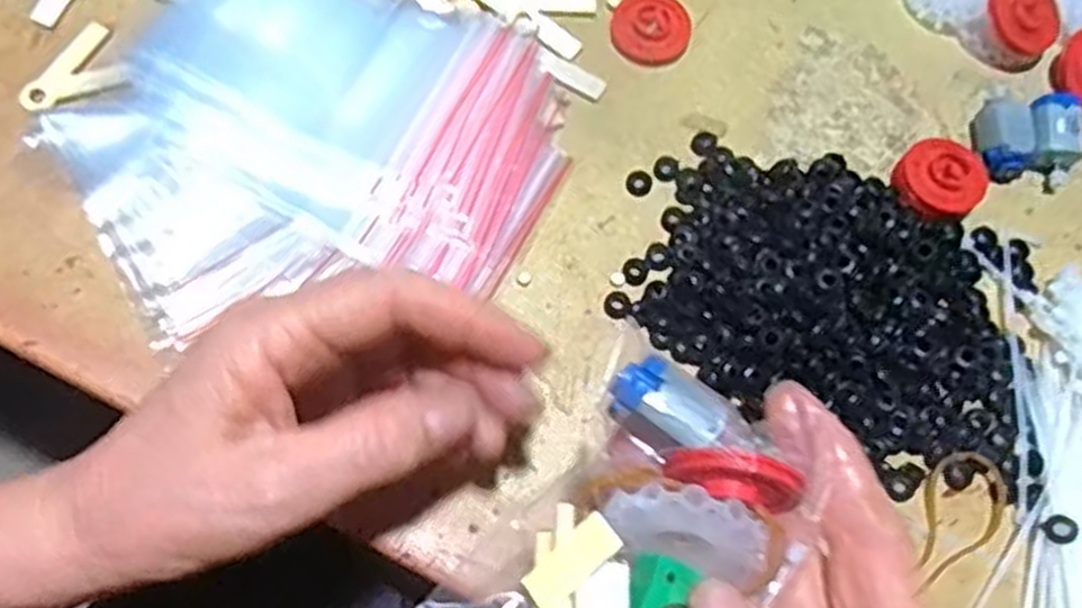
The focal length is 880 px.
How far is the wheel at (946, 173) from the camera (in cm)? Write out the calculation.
Endpoints: (890, 179), (990, 180)
Actual size ≈ 3.9 cm
Size in the image = √((990 − 890)² + (180 − 179)²) = 100 px
Distance from the camera = focal length × actual size ÷ size in the image = 880 × 3.9 ÷ 100 = 34.3 cm
